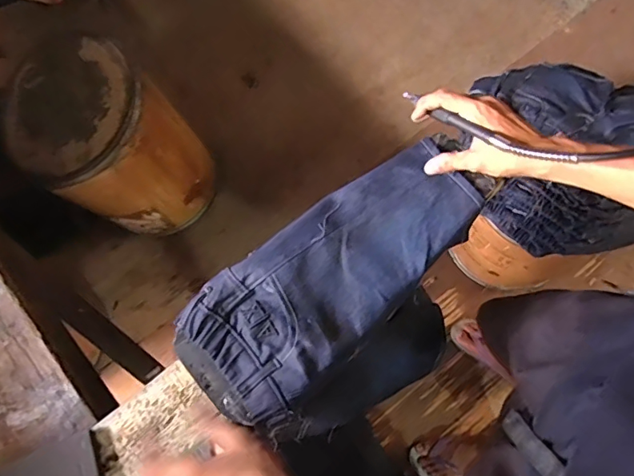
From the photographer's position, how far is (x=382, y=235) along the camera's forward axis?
2.020 ft

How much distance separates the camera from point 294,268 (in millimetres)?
600

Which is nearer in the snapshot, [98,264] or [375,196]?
[375,196]

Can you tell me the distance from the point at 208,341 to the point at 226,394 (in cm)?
6.4

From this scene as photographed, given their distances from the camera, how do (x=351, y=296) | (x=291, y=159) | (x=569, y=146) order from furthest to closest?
(x=291, y=159), (x=351, y=296), (x=569, y=146)

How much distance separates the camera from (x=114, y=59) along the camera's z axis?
1229 millimetres

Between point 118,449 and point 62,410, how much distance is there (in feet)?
0.331

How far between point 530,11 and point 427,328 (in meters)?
1.595

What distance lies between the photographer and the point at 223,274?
62.1cm

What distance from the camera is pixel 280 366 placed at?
0.578m

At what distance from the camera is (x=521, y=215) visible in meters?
0.973

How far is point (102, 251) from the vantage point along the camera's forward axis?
1.765 meters

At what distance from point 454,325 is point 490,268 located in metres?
0.218

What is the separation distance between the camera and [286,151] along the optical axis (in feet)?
5.744

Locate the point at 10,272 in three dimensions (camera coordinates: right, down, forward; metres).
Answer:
(-0.413, 0.047, 0.718)

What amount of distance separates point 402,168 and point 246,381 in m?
0.325

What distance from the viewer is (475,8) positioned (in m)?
1.836

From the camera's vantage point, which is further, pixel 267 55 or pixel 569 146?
pixel 267 55

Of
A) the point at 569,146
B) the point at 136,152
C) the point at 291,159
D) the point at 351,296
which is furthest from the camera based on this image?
the point at 291,159

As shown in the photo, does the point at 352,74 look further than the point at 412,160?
Yes

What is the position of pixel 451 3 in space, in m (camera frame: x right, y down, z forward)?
(0.504, -0.880, 1.823)

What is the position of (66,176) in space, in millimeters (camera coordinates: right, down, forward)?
(-567, -140, 1193)

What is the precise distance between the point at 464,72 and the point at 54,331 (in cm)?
162.9
